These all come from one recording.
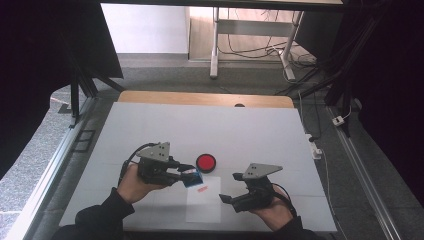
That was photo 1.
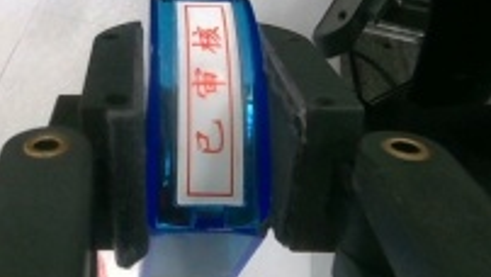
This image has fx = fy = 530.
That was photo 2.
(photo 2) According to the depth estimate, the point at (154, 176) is 3.4 inches from the camera.
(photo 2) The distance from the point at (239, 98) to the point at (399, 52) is 50.0 inches.
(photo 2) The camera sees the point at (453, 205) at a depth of 2.8 inches.
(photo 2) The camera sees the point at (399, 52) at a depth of 50.8 inches.
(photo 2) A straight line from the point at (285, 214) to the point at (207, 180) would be 0.6 inches long.
